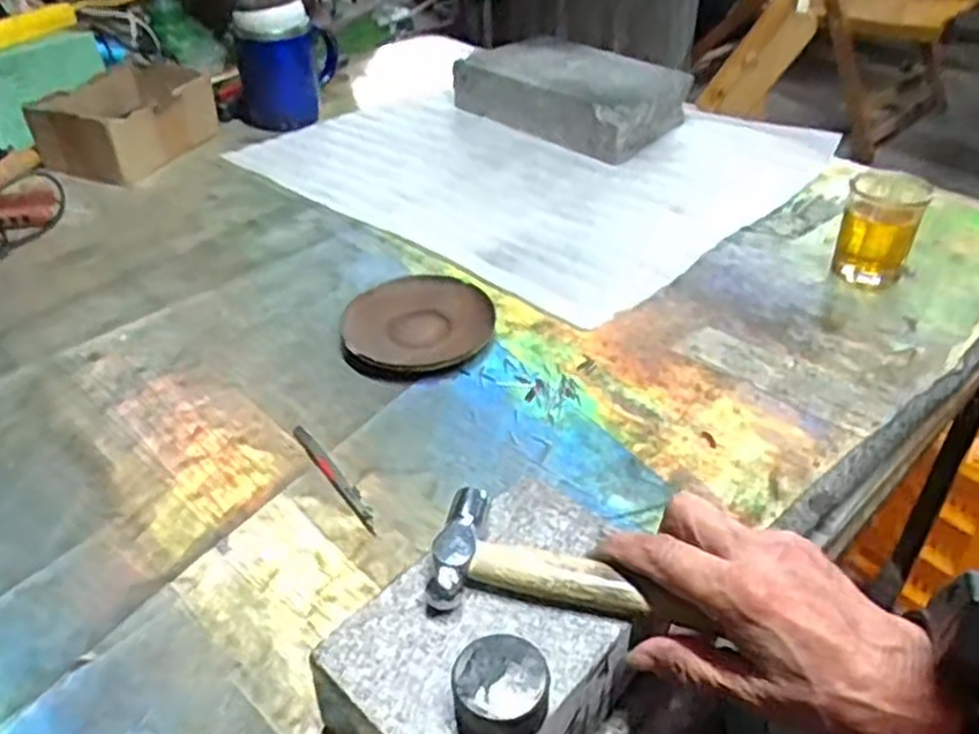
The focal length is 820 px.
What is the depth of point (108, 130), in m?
0.860
